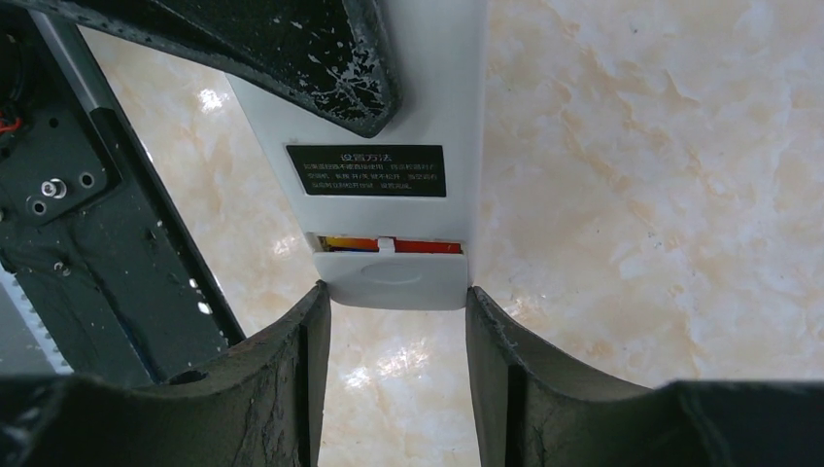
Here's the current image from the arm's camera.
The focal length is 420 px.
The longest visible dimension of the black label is 1.4 inches.
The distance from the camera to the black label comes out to 4.0 inches.
